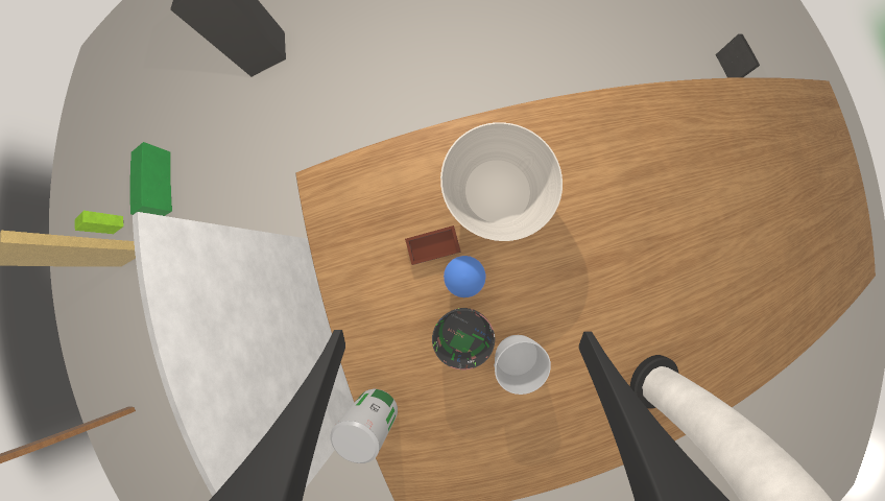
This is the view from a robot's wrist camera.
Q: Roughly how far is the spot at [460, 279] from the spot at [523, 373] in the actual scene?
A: 0.179 m.
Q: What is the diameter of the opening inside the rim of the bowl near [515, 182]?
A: 0.151 m.
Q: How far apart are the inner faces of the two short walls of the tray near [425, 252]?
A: 0.064 m.
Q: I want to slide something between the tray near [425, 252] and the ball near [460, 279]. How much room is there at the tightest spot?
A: 0.010 m.
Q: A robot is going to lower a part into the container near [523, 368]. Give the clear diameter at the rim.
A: 0.071 m.
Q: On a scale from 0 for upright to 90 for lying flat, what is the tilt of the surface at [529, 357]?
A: 89 degrees.
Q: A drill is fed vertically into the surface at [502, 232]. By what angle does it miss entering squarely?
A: 66 degrees.
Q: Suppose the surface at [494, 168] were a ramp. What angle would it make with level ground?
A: 0 degrees.
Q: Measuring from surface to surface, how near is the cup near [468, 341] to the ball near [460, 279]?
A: 0.014 m.
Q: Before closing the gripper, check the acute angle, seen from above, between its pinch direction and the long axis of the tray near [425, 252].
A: 16 degrees.
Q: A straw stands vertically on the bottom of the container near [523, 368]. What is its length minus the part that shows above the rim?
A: 0.060 m.
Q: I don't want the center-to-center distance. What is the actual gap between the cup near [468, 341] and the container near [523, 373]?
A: 0.009 m.
